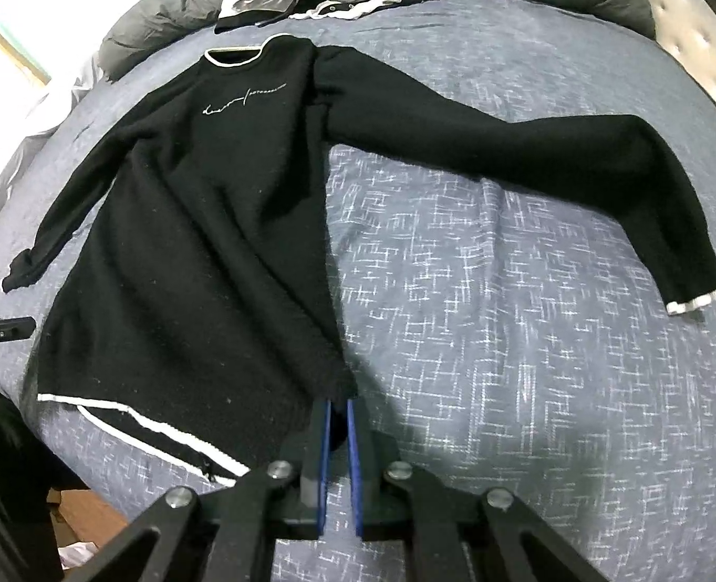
depth of the spot at <232, 101>
34.6 centimeters
The spot at <548, 409> and the spot at <383, 233>: distance?
16.5 centimeters
Check which of the spot at <478, 269> and the spot at <385, 573> is farther from the camera.
The spot at <478, 269>
